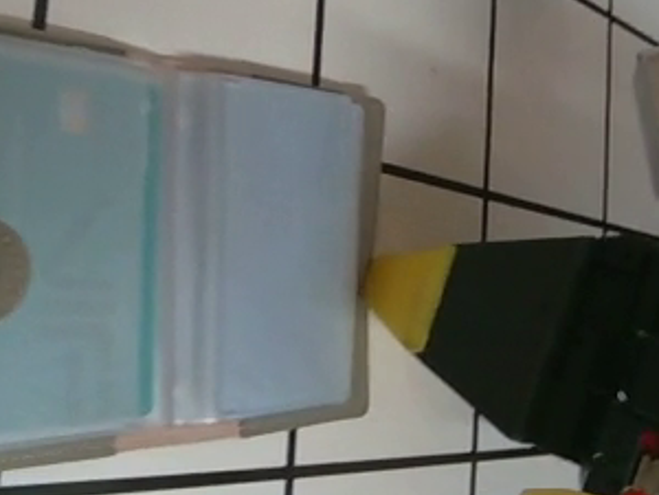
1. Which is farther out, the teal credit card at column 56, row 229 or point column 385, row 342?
Point column 385, row 342.
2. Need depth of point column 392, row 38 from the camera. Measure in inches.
12.1 in.
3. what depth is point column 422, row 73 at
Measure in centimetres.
32.0 cm.
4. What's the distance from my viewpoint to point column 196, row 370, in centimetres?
23.1 cm.
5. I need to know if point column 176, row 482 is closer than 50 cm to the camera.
Yes.
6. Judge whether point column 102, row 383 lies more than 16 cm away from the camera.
Yes.
